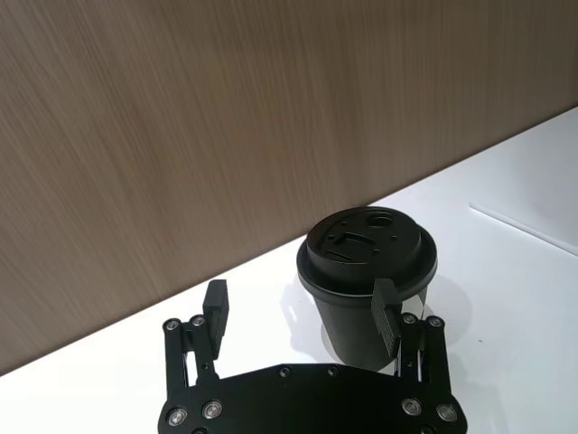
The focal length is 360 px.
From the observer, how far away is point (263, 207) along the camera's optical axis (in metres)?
0.410

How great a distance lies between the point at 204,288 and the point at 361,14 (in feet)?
1.114

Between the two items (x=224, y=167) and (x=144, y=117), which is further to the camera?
(x=224, y=167)

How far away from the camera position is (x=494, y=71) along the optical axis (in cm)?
47.4

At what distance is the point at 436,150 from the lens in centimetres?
49.1

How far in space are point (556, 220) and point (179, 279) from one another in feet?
1.370

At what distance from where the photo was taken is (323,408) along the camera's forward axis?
98mm

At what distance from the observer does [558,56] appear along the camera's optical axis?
0.519m

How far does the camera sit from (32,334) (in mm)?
356

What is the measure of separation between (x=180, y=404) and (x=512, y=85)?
58.5cm

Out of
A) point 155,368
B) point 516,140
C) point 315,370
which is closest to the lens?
point 315,370

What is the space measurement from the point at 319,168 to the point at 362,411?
34.3 centimetres

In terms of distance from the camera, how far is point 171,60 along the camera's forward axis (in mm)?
306

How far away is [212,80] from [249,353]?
0.252 meters

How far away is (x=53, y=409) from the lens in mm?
320

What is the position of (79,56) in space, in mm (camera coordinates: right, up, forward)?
(-165, 130, 277)

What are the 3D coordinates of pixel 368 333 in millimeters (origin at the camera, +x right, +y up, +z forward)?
(51, -72, 229)

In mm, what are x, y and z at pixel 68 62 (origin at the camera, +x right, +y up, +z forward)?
(-173, 124, 276)

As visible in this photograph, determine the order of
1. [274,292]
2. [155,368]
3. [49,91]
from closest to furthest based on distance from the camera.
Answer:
1. [49,91]
2. [155,368]
3. [274,292]

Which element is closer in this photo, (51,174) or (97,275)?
(51,174)

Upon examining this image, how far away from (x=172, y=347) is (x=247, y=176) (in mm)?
269

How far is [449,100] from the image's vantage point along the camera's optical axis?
461 mm

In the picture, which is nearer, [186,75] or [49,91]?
[49,91]
